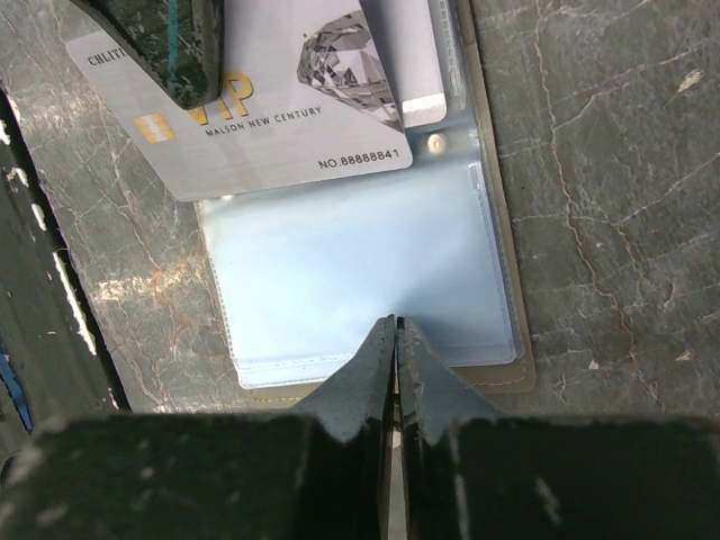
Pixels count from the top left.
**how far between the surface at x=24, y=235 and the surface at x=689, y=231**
approximately 24.4 centimetres

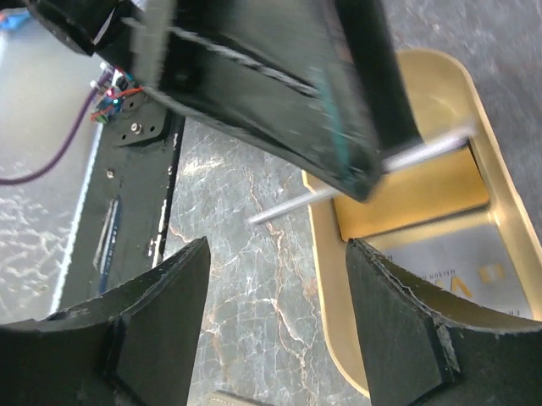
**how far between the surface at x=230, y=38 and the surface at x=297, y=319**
approximately 17.7 centimetres

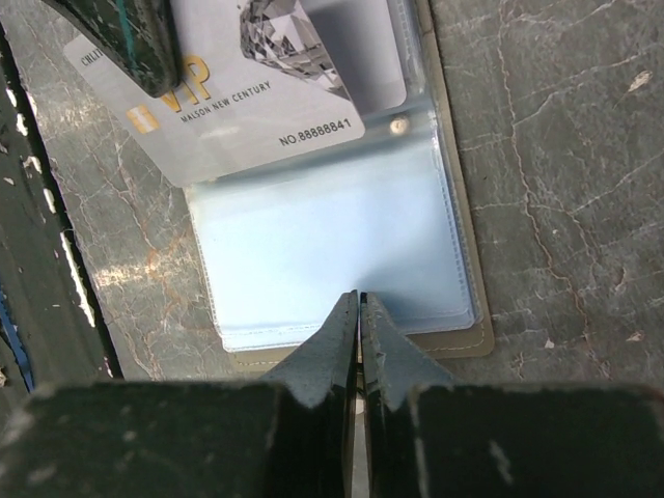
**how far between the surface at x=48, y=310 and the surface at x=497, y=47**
approximately 23.3 centimetres

